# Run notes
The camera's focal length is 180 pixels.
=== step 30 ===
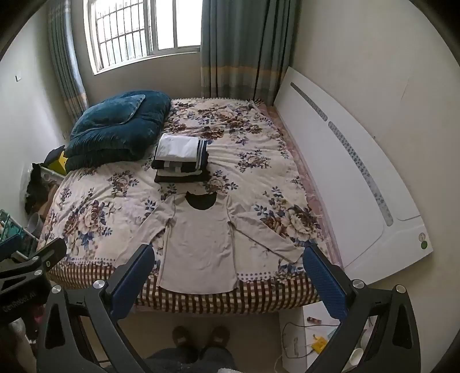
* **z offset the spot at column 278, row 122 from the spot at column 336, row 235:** 494 millimetres
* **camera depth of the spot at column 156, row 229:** 670 millimetres
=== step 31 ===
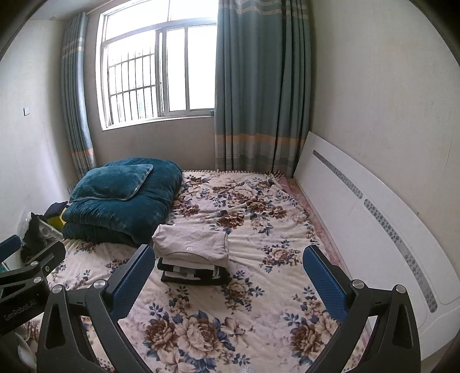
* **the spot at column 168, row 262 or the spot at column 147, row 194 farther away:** the spot at column 147, row 194
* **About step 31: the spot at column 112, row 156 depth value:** 1781 millimetres
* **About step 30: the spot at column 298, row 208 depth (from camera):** 770 millimetres
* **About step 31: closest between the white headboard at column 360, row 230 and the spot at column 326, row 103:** the white headboard at column 360, row 230
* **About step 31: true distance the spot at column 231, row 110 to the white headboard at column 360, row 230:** 1320 millimetres
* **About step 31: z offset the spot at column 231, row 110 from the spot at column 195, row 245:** 740 millimetres
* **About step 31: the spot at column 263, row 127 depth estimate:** 1519 millimetres
